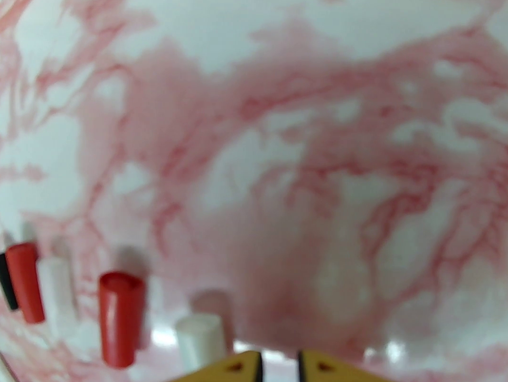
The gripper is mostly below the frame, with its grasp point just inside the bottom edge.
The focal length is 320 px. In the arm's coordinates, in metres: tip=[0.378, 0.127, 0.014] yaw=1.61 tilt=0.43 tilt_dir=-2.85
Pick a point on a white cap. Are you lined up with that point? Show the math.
White cap: at (199, 341)
Spot straight below the gripper: (290, 367)
Gap right in the picture: about -0.029 m
Gap up in the picture: about 0.007 m
Picture right, in the arm's axes = (cos(yaw), sin(yaw)) = (cos(1.61), sin(1.61)) = (-0.039, 0.999)
Picture up, in the arm's axes = (-sin(yaw), cos(yaw)) = (-0.999, -0.039)
Move = gap right * picture right + gap up * picture up = -0.029 * (-0.039, 0.999) + 0.007 * (-0.999, -0.039) = (-0.006, -0.029) m
New position = tip + move = (0.378, 0.127) + (-0.006, -0.029) = (0.372, 0.098) m
Length of the move = sqrt((-0.006)^2 + (-0.029)^2) = 0.030 m
Lined up (within 0.02 m)? 0.030 >= 0.02, so no
